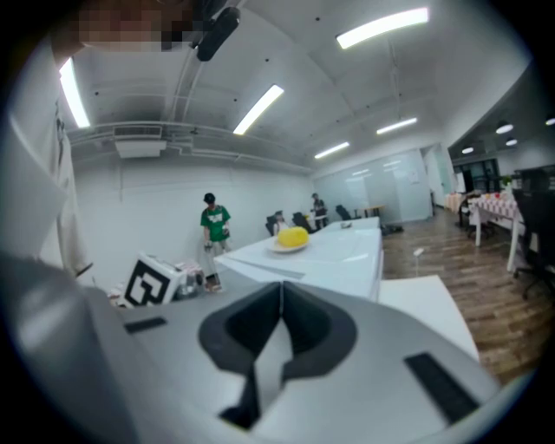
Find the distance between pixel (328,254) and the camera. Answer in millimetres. 257mm
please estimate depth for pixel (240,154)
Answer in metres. 2.995m
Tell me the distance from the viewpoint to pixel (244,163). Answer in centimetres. 374.2cm
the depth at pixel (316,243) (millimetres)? 360mm
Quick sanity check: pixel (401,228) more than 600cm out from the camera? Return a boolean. false
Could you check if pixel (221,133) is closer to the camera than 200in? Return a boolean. true
